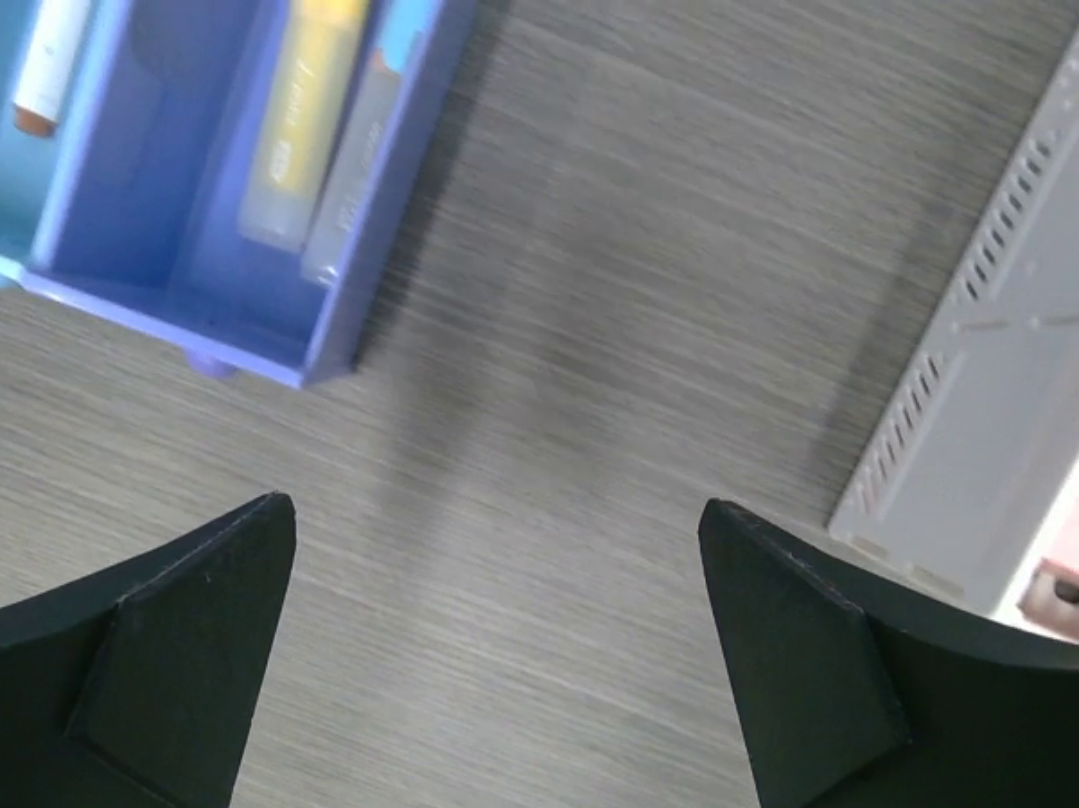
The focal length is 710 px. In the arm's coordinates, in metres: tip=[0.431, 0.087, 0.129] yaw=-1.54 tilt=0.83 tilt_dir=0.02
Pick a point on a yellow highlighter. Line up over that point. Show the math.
Yellow highlighter: at (322, 35)
Spot straight below the gripper: (498, 465)
Error right in the picture ≈ -0.058 m
Error up in the picture ≈ 0.142 m
Picture right, in the arm's axes = (cos(yaw), sin(yaw)) = (cos(-1.54), sin(-1.54)) = (0.031, -1.000)
Picture up, in the arm's axes = (-sin(yaw), cos(yaw)) = (1.000, 0.031)
Move = error right × picture right + error up × picture up = -0.058 × (0.031, -1.000) + 0.142 × (1.000, 0.031) = (0.140, 0.062) m
Goal = tip + move = (0.431, 0.087) + (0.140, 0.062) = (0.571, 0.149) m
Length of the move = √(0.140² + 0.062²) = 0.153 m
Already lined up (within 0.02 m)? 0.153 ≥ 0.02, so no
